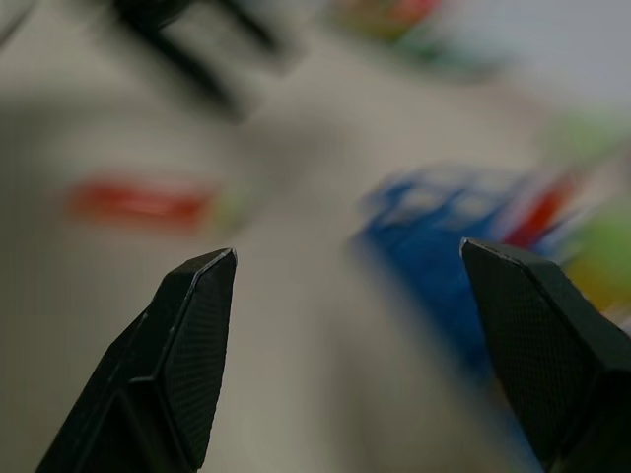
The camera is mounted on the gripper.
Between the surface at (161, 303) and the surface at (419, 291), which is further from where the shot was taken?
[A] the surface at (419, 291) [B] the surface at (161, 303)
[A] the surface at (419, 291)
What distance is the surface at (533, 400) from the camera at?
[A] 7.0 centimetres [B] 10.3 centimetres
[A] 7.0 centimetres
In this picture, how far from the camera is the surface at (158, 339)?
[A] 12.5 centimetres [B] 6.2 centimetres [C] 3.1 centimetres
[B] 6.2 centimetres
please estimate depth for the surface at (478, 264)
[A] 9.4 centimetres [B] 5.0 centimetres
[A] 9.4 centimetres
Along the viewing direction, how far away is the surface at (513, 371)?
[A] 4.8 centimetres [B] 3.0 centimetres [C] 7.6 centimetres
[C] 7.6 centimetres
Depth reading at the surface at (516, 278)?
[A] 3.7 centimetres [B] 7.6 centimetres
[B] 7.6 centimetres
